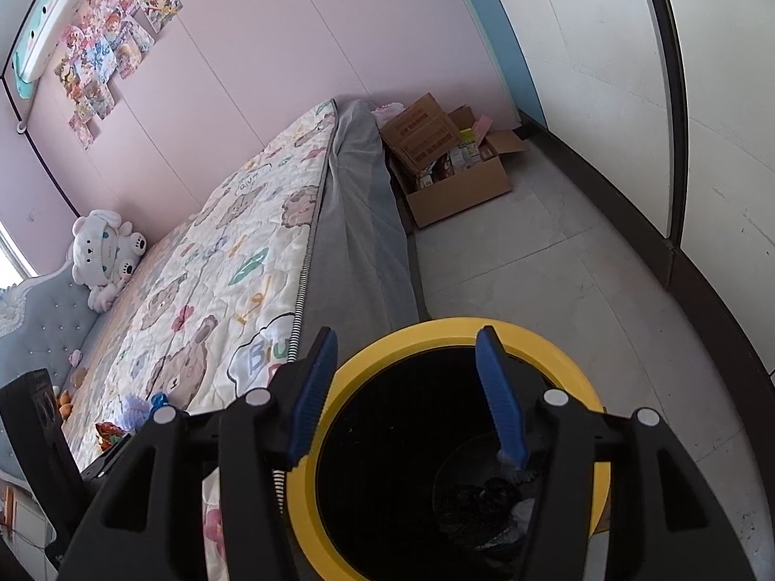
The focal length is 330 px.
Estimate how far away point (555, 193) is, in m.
1.191
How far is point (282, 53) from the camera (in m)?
1.259
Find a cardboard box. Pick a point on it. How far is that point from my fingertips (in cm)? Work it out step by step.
Where the fingertips would meet: at (410, 339), depth ≈ 12.9 cm
Cardboard box: at (419, 134), depth ≈ 131.1 cm
Forward = object depth − fingertip depth = 131.1 − 12.9 = 118.2 cm
Right of the fingertips ≈ 4.7 cm
Down from the fingertips ≈ -51.0 cm
Distance = √(forward² + right² + down²) = √(118.2² + 4.7² + (-51.0)²) = 128.8 cm
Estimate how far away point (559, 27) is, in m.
0.623
